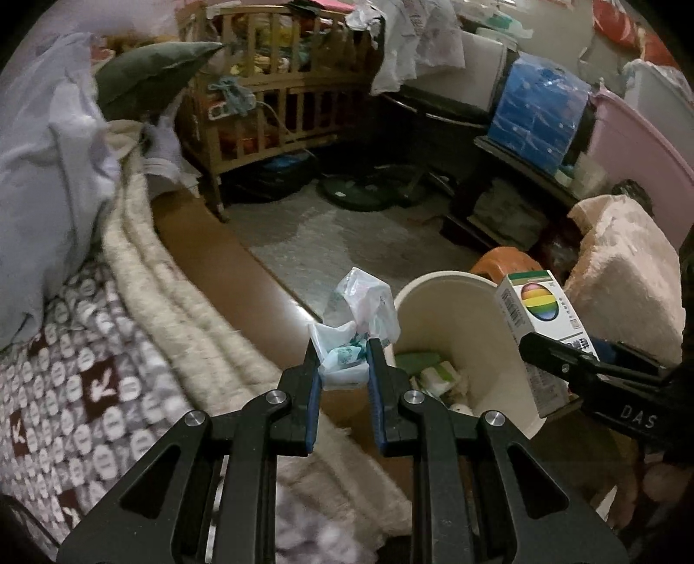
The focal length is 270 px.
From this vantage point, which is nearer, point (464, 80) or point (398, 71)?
point (398, 71)

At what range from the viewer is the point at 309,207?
107.1 cm

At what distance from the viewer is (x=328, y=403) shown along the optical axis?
16.5 cm

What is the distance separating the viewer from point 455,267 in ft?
3.06

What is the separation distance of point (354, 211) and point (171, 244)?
903 millimetres

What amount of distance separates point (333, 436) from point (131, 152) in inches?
15.76

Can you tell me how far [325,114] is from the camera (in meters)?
0.98

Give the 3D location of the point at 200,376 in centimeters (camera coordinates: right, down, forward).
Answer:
(-8.6, 5.6, 13.8)

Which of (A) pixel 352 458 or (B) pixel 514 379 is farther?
(B) pixel 514 379

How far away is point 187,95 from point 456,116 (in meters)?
1.01

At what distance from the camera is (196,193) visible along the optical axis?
2.853 feet

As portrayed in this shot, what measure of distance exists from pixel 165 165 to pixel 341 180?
97.1 cm

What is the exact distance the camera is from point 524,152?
2.097ft

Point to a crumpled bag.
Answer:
(356, 330)

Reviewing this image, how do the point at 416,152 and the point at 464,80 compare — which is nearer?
the point at 464,80

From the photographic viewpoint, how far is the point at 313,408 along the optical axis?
3.06 inches

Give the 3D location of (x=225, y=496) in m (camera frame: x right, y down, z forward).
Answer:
(-0.025, 0.046, 0.040)

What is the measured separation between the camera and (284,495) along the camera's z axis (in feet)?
0.34
